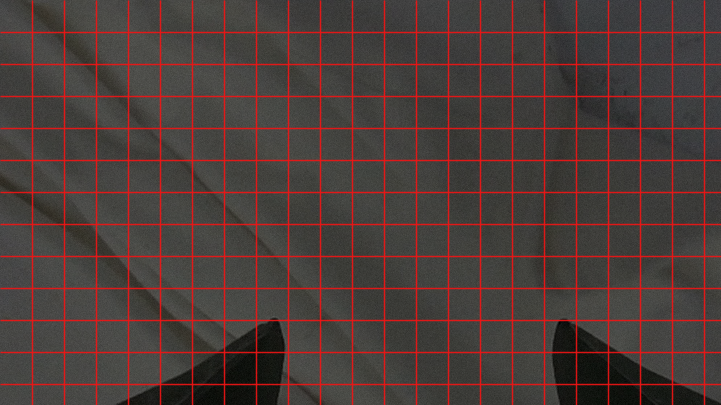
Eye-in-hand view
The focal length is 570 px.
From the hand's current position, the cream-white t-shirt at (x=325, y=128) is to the left.
